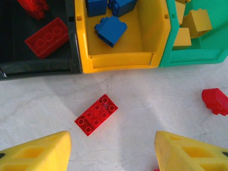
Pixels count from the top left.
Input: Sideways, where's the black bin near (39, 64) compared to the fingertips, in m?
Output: Left 0.100 m
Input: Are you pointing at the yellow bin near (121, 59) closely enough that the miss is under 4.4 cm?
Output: Yes
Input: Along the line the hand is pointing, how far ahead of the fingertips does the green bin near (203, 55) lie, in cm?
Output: 15.9 cm
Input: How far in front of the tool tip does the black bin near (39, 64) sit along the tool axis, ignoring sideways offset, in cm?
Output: 11.7 cm
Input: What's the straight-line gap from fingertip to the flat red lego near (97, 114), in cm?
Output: 12.4 cm
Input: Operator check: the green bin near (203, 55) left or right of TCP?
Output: Right
